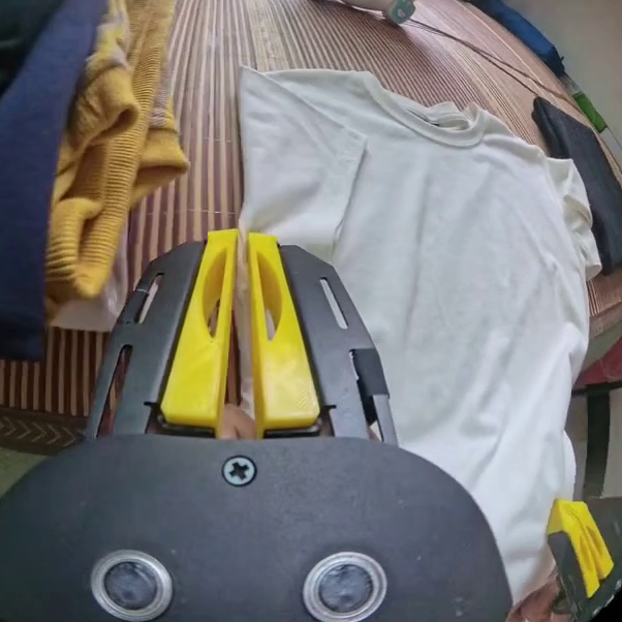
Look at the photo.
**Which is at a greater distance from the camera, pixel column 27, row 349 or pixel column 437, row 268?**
Pixel column 437, row 268.

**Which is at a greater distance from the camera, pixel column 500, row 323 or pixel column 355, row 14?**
Pixel column 355, row 14.

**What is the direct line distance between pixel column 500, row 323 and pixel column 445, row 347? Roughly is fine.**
~82 mm.

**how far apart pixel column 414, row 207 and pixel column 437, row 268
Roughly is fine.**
~61 mm.

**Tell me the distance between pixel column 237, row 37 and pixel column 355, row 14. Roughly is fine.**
~317 mm.

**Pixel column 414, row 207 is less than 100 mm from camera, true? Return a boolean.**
False

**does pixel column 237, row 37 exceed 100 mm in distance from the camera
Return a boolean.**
True

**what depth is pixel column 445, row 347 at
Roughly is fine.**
~248 mm.

